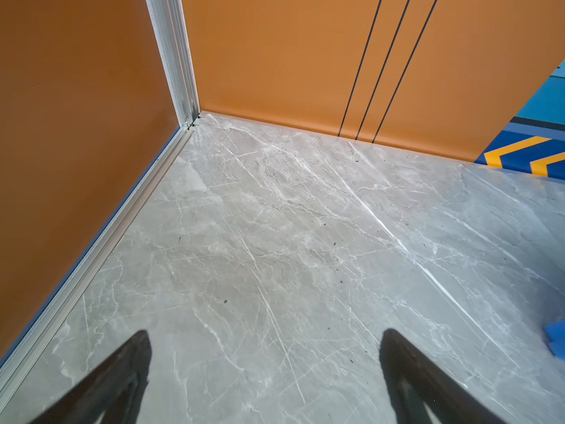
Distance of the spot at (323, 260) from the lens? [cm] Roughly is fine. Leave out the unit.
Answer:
32
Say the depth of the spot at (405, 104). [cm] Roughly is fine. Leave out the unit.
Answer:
45
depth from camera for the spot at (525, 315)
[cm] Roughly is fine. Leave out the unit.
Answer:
31
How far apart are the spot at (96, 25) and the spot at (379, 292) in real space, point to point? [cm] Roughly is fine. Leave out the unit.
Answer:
48
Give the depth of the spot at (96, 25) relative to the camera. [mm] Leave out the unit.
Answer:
286
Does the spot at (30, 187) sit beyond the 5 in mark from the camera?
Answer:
yes
